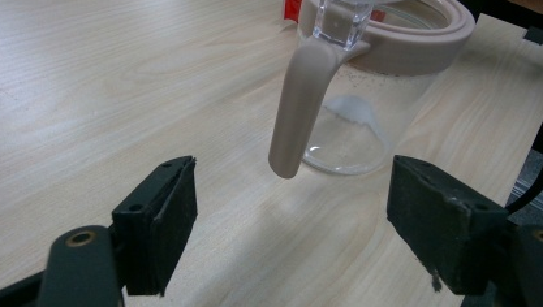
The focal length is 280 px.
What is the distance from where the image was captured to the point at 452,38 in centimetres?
11.3

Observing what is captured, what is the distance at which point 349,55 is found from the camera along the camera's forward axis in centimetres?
10.8

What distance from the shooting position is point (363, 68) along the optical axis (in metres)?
0.12

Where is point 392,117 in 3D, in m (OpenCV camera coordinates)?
(0.062, -0.018, 0.145)

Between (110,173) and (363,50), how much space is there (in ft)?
0.49

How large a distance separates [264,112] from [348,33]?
0.372 feet

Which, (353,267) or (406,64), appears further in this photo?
(353,267)

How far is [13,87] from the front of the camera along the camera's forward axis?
0.649 ft

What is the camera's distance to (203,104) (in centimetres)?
20.8

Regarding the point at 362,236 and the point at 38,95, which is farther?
the point at 38,95

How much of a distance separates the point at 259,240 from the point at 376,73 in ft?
0.32

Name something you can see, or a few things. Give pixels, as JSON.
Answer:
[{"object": "clear glass jar", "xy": [365, 94]}]

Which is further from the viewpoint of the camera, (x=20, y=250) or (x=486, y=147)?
(x=486, y=147)

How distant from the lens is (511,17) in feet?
1.22

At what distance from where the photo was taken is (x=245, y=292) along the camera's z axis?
0.422 ft

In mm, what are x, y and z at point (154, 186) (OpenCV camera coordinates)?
(-31, 9, 75)

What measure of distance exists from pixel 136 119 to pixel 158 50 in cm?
8.9

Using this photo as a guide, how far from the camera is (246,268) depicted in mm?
136
